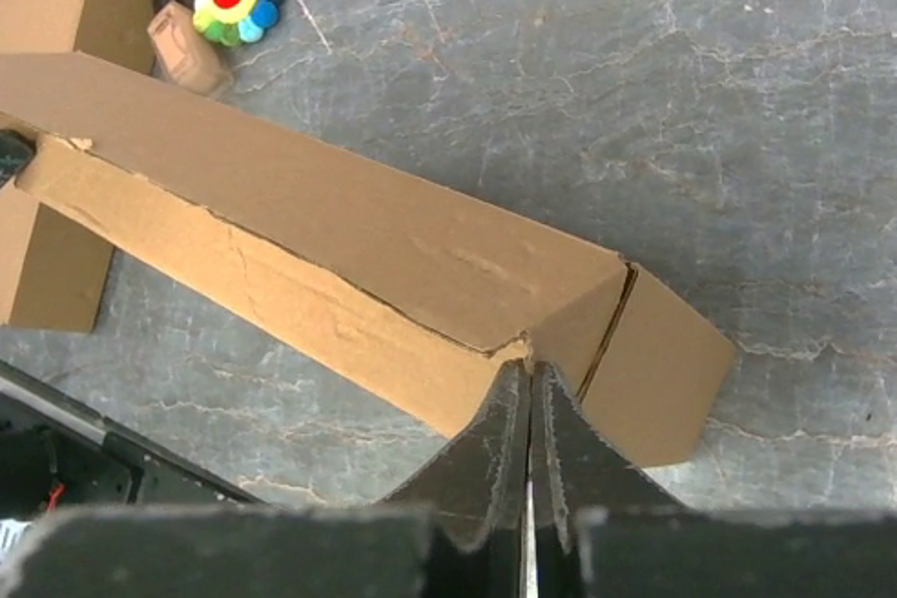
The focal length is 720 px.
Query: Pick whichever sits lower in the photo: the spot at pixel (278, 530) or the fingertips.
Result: The spot at pixel (278, 530) is lower in the photo.
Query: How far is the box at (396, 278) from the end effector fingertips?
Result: 4.3 centimetres in a straight line.
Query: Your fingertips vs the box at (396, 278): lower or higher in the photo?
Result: The fingertips are lower in the photo.
